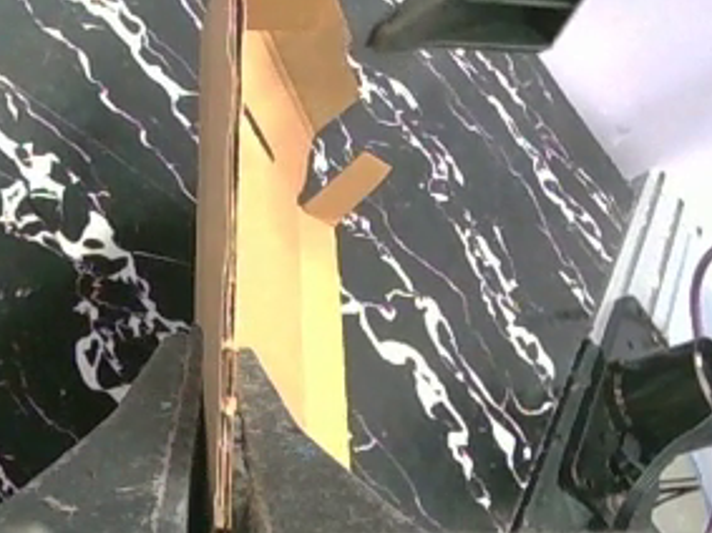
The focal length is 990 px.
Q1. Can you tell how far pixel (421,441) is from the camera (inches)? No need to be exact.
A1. 19

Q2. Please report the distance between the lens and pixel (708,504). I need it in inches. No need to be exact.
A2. 27

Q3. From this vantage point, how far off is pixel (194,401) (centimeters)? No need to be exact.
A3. 12

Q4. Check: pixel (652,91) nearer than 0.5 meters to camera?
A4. No

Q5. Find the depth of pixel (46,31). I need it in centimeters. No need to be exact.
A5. 40

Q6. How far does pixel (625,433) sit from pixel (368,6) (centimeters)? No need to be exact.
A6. 30

